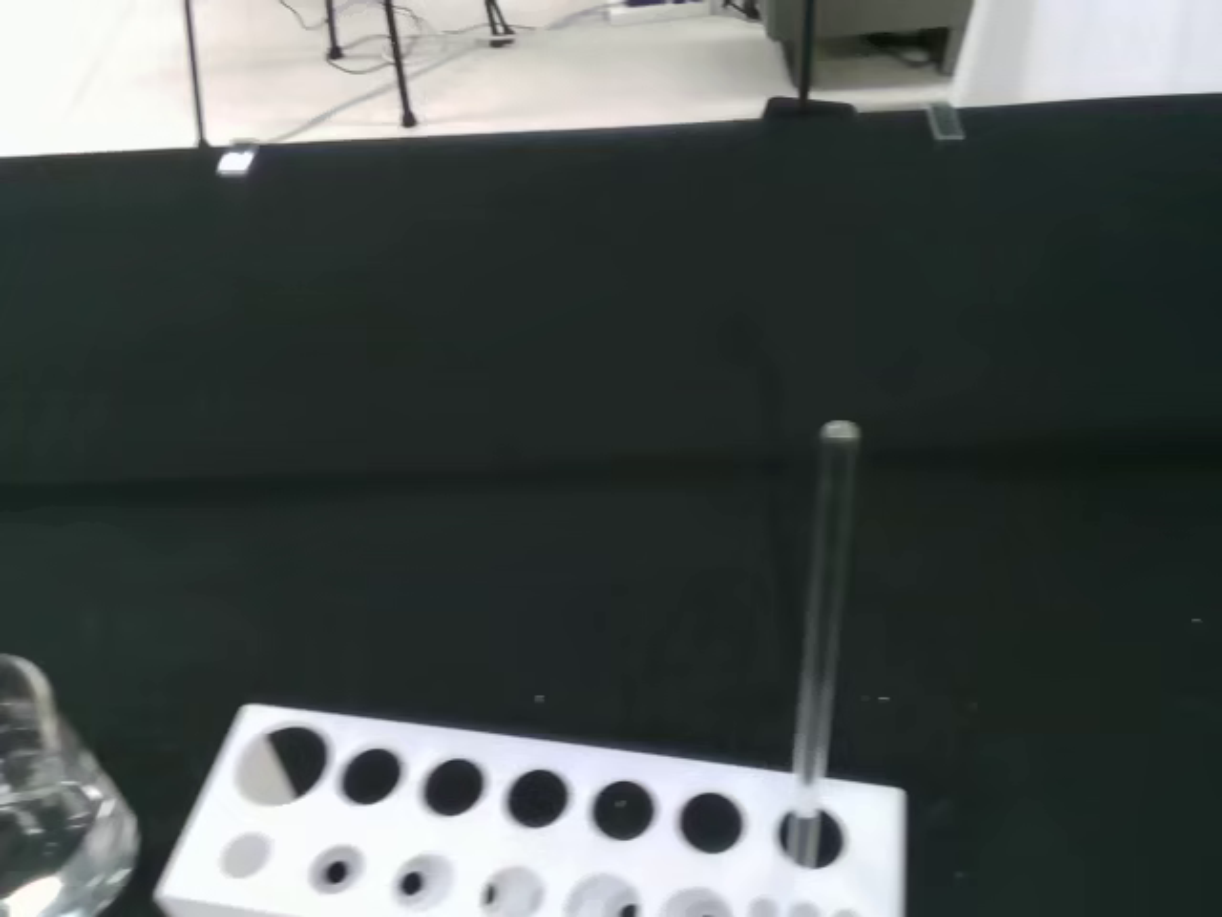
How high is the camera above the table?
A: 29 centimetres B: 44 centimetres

B

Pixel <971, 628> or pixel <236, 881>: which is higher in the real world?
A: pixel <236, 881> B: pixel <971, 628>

A

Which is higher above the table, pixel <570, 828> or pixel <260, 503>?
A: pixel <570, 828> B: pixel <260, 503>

A

